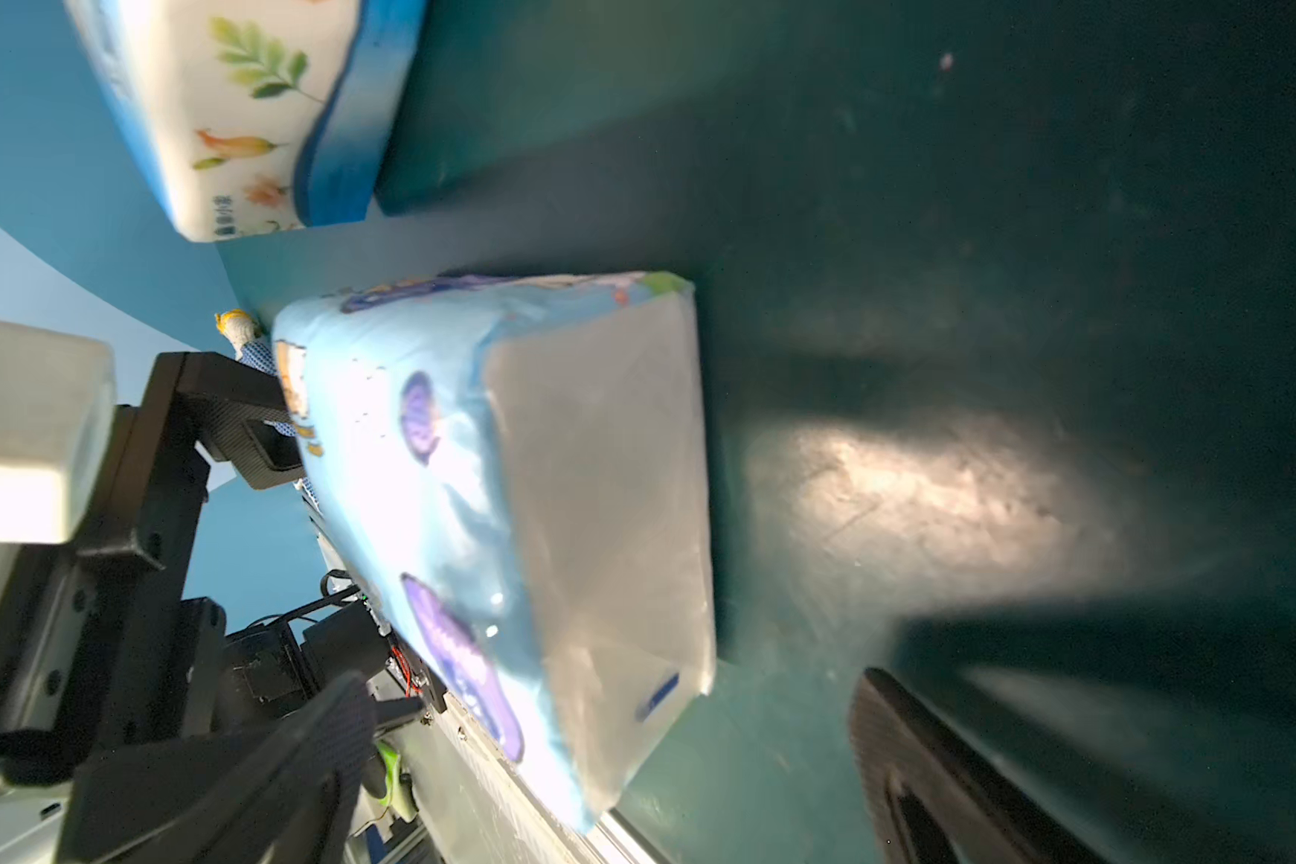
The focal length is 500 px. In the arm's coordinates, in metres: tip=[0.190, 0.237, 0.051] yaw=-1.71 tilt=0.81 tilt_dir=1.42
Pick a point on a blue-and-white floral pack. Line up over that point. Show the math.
Blue-and-white floral pack: pixel (248, 116)
Going straight down, the gripper lands at: (609, 701)
Offset right in the picture ≈ -0.139 m
Offset up in the picture ≈ 0.098 m
Picture right, in the arm's axes = (cos(yaw), sin(yaw)) = (cos(-1.71), sin(-1.71)) = (-0.139, -0.990)
Picture up, in the arm's axes = (-sin(yaw), cos(yaw)) = (0.990, -0.139)
Move = offset right × picture right + offset up × picture up = -0.139 × (-0.139, -0.990) + 0.098 × (0.990, -0.139) = (0.116, 0.124) m
Goal = tip + move = (0.190, 0.237) + (0.116, 0.124) = (0.306, 0.361) m
Distance to move = √(0.116² + 0.124²) = 0.170 m
Already lined up (within 0.02 m)? 0.170 ≥ 0.02, so no
